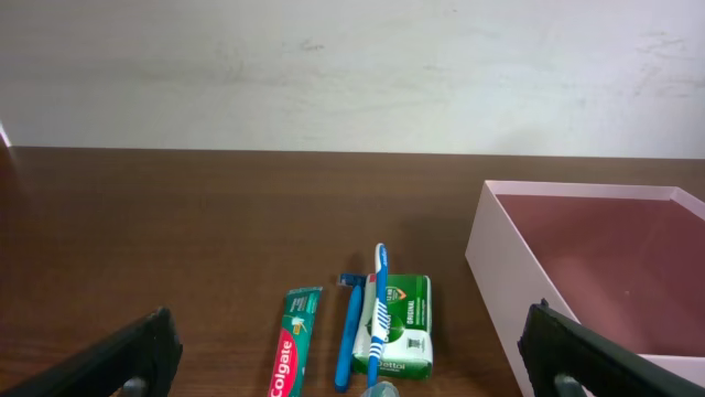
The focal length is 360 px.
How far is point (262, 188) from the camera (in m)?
0.505
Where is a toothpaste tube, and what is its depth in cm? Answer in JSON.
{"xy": [302, 298], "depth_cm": 31.1}
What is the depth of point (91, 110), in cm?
57.2
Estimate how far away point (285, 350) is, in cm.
25.8
